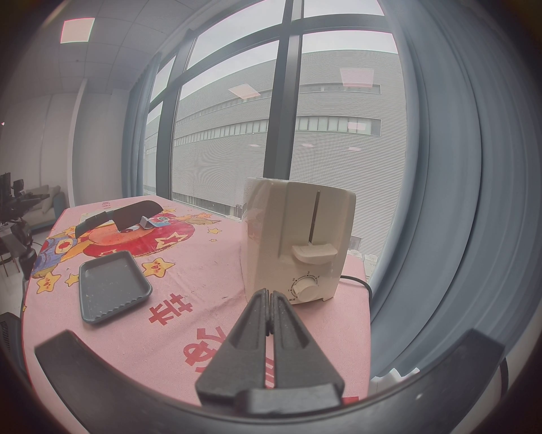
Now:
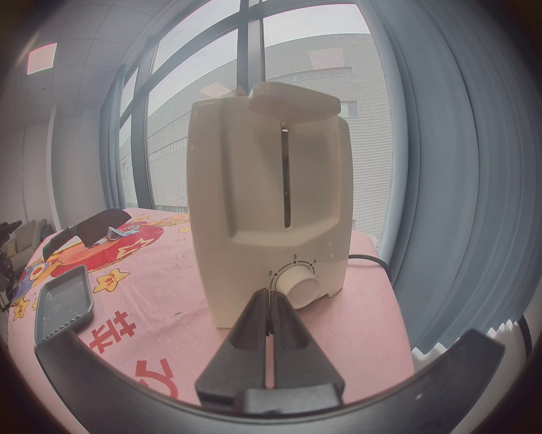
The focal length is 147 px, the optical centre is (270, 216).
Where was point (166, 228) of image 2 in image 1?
[196, 226]
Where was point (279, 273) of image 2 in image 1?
[298, 280]
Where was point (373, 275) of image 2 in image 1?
[356, 291]
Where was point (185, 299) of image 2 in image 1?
[227, 289]
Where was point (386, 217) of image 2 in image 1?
[384, 246]
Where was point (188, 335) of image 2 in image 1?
[234, 312]
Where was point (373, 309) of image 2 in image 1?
[349, 313]
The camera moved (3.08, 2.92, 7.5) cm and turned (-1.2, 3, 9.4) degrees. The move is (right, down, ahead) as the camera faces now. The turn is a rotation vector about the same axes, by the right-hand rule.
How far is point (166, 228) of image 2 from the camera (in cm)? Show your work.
Same point in image 1: (196, 226)
Lens distortion: too large to triangulate
Depth by eye ~ 33.8 cm
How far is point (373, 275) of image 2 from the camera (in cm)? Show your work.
Same point in image 1: (356, 291)
Lens distortion: too large to triangulate
Depth by eye ~ 14.6 cm
